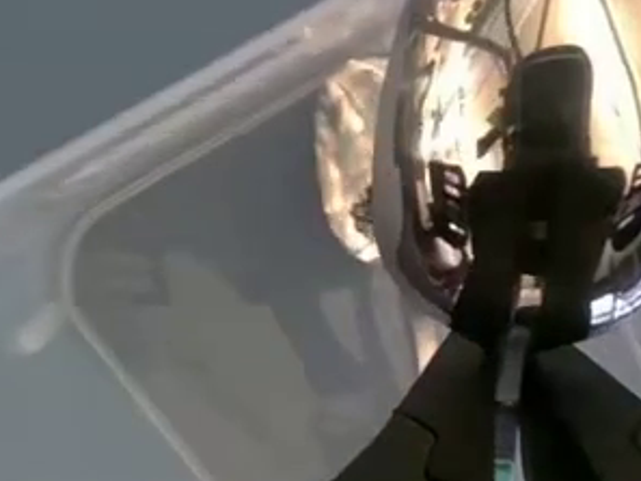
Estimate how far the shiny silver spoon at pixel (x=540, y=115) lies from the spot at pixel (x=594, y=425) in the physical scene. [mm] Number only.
35
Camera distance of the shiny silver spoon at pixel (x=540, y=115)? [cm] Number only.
7.8
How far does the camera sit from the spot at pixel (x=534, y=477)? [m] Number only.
0.087
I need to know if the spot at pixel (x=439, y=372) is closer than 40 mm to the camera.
no
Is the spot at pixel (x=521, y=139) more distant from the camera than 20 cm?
no
